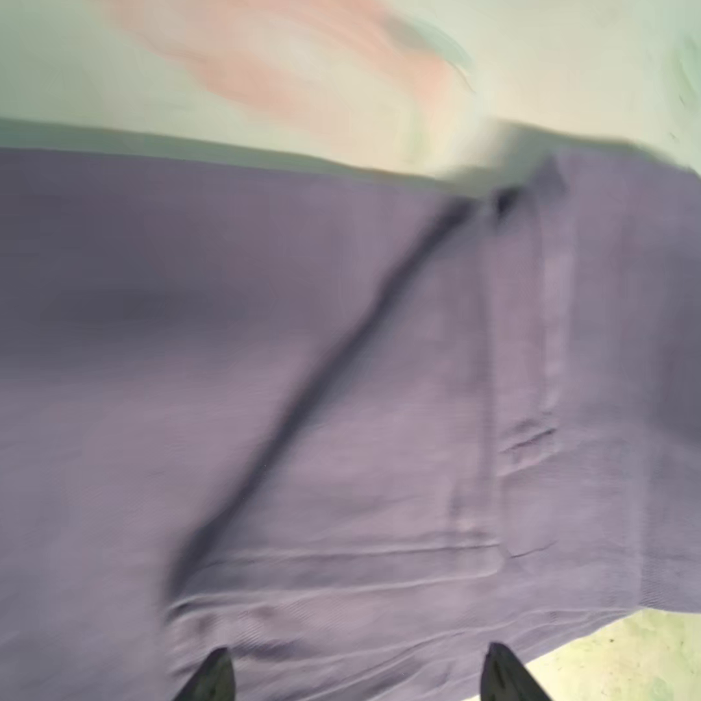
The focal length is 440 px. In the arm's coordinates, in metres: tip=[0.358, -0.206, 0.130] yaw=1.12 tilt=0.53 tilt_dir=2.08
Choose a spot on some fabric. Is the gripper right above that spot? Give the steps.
Fabric: pixel (154, 410)
Going straight down, the gripper lands at: (281, 514)
Offset right in the image ≈ -0.051 m
Offset up in the image ≈ 0.043 m
Image right, in the arm's axes = (cos(yaw), sin(yaw)) = (cos(1.12), sin(1.12)) = (0.436, 0.900)
Image up, in the arm's axes = (-sin(yaw), cos(yaw)) = (-0.900, 0.436)
Move = offset right * image right + offset up * image up = -0.051 * (0.436, 0.900) + 0.043 * (-0.900, 0.436) = (-0.061, -0.027) m
Goal = tip + move = (0.358, -0.206) + (-0.061, -0.027) = (0.297, -0.233) m
Distance to move = sqrt((-0.061)^2 + (-0.027)^2) = 0.067 m
Lined up (within 0.02 m)? 0.067 >= 0.02, so no
